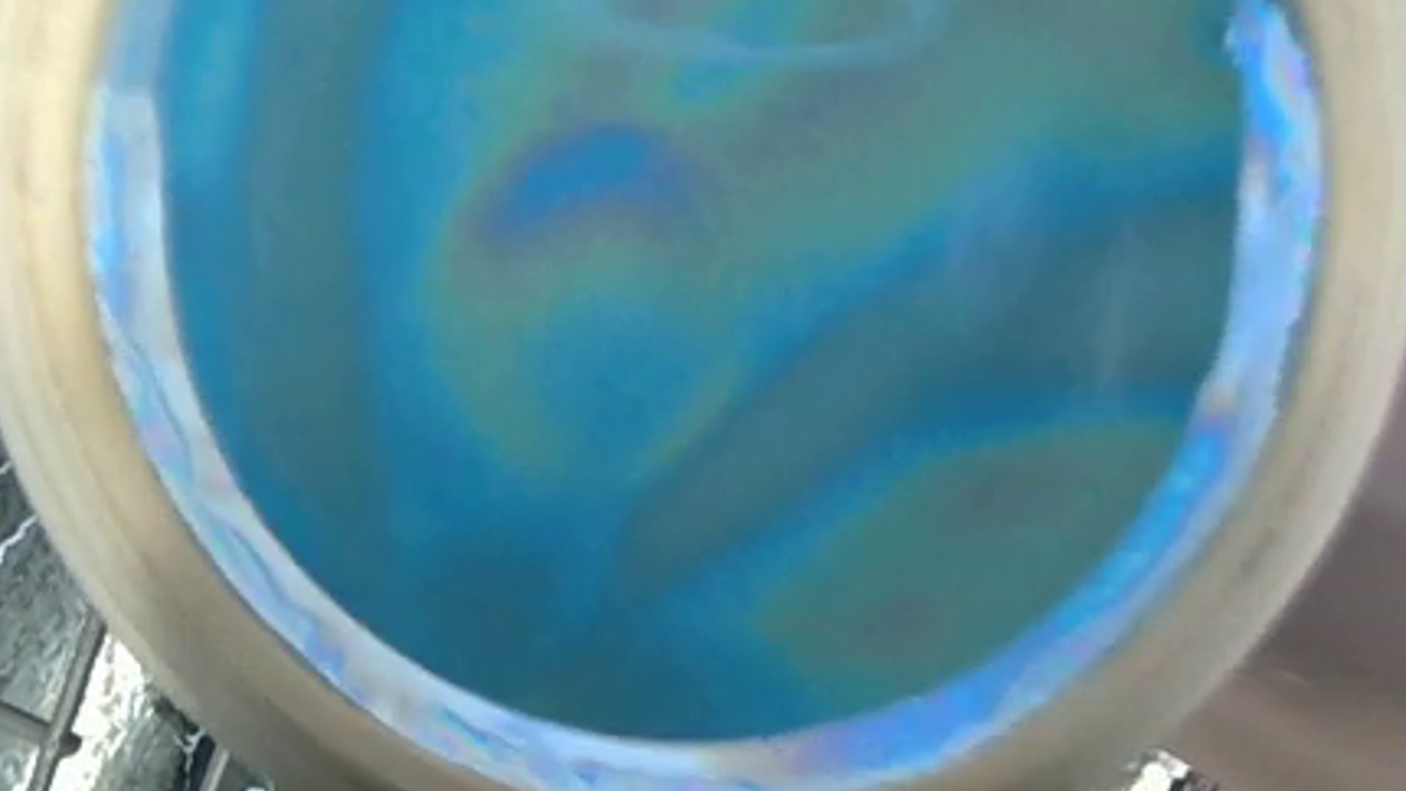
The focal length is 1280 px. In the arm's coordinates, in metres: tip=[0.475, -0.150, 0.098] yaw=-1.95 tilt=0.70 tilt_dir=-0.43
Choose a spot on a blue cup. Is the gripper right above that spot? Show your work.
Blue cup: at (685, 220)
Spot straight below the gripper: (671, 690)
Error right in the picture ≈ -0.001 m
Error up in the picture ≈ 0.049 m
Picture right, in the arm's axes = (cos(yaw), sin(yaw)) = (cos(-1.95), sin(-1.95)) = (-0.370, -0.929)
Picture up, in the arm's axes = (-sin(yaw), cos(yaw)) = (0.929, -0.370)
Move = error right · picture right + error up · picture up = -0.001 · (-0.370, -0.929) + 0.049 · (0.929, -0.370) = (0.046, -0.017) m
Target = tip + move = (0.475, -0.150) + (0.046, -0.017) = (0.521, -0.167) m
Length of the move = √(0.046² + (-0.017)²) = 0.049 m
Lined up (within 0.02 m)? 0.049 ≥ 0.02, so no
